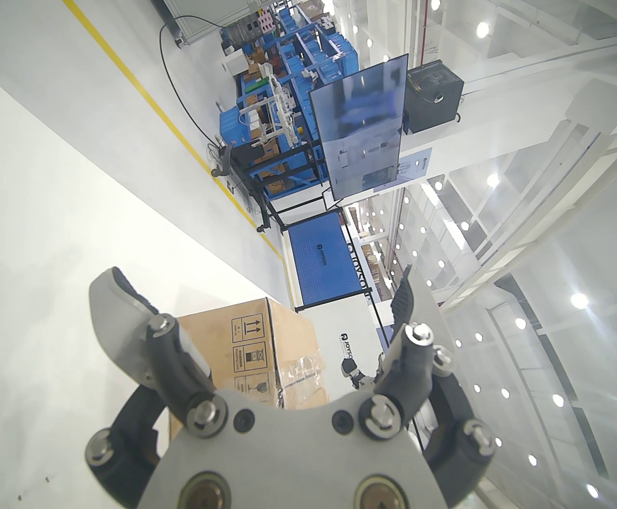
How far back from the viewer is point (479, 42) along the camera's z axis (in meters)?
3.300

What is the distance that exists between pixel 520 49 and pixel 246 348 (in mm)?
5592

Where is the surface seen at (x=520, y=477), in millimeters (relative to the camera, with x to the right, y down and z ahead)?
(4747, 4606, 4128)

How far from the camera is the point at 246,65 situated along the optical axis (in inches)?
151.15

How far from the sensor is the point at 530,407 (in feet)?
13.443

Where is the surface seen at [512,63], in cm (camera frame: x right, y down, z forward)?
(331.7, -296.5, 310.6)

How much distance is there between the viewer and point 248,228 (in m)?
2.692

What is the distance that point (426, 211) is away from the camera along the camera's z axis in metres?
5.082

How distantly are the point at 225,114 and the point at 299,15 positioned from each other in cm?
365.9

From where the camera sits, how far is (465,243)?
4.775 metres

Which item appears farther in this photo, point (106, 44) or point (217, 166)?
point (217, 166)

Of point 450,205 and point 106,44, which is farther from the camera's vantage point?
point 450,205

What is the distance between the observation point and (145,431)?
70 millimetres

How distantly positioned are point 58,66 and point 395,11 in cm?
523.9

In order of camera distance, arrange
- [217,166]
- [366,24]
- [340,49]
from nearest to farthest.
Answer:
[217,166], [340,49], [366,24]

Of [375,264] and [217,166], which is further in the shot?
[375,264]

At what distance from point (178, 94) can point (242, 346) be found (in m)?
2.453

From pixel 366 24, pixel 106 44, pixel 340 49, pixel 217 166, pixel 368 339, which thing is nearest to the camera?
pixel 106 44

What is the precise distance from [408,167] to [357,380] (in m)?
3.579

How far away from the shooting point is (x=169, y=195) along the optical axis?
1.467 m

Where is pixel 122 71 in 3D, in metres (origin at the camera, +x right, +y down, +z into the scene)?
(-1.068, -1.159, 1.322)

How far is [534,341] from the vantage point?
13.382ft

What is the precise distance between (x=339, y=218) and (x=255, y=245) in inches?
72.25
